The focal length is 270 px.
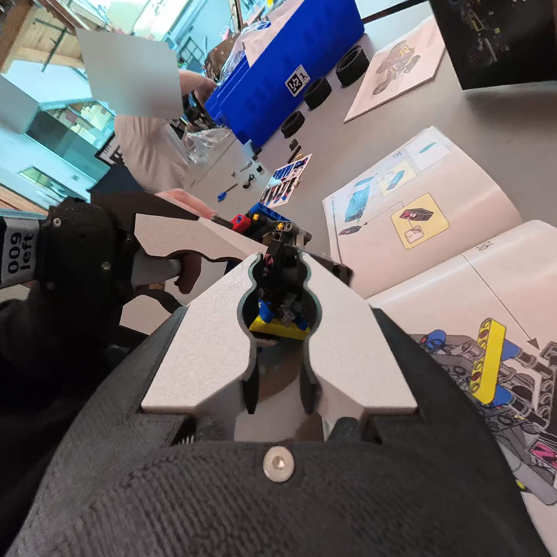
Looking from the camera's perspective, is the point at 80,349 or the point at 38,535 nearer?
the point at 38,535

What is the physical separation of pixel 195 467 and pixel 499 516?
0.054m

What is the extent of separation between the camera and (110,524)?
0.042 metres

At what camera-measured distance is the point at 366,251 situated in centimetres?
18.0

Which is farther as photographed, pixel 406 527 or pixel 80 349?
pixel 80 349

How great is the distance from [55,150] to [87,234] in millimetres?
5945

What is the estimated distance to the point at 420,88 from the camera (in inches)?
10.16

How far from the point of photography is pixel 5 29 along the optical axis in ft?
11.632

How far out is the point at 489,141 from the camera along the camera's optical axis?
173mm

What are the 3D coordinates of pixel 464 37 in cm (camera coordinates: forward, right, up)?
(17.8, 12.4, 16.1)

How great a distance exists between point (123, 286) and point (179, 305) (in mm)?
37

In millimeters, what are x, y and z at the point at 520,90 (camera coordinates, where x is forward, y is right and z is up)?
(177, 161, 125)

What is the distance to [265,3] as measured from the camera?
12.532 ft

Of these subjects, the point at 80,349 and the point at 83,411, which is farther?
the point at 80,349

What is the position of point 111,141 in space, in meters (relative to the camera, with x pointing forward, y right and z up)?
(1.792, -1.125, 0.920)

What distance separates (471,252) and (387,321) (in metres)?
0.079

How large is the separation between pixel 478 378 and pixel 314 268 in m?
0.078

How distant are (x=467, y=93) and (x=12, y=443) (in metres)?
0.482

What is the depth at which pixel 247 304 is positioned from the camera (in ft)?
0.328

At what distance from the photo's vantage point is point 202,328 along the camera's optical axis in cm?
8.5

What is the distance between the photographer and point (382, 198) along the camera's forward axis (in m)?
0.198
